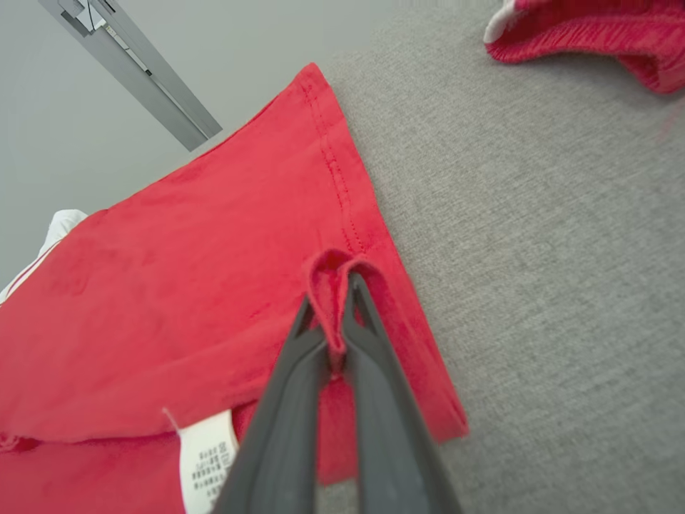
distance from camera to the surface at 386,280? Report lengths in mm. 128 mm.
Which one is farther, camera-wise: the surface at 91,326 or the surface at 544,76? The surface at 91,326.
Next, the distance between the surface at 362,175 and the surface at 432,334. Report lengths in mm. 81 mm.
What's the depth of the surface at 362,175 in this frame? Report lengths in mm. 166 mm.
